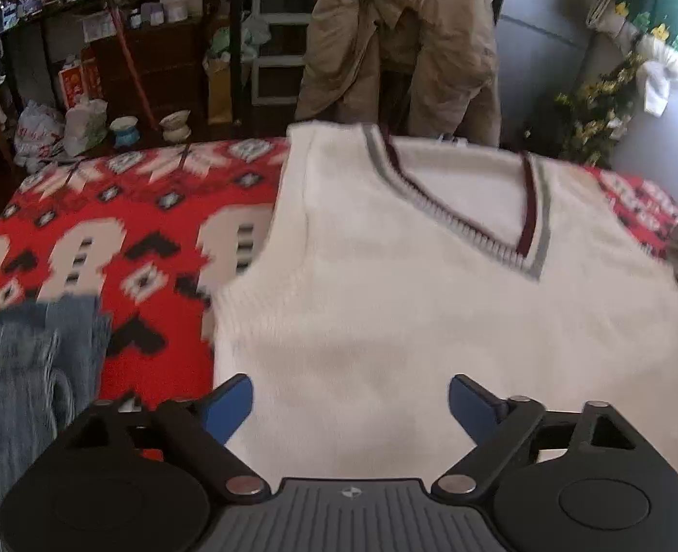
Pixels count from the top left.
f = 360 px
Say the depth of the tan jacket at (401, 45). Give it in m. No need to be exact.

approximately 0.81 m

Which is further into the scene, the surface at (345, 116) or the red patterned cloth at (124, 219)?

the surface at (345, 116)

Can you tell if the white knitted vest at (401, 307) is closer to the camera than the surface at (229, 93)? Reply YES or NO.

YES

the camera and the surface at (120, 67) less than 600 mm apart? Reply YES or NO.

NO

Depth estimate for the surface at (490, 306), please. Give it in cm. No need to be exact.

approximately 22 cm

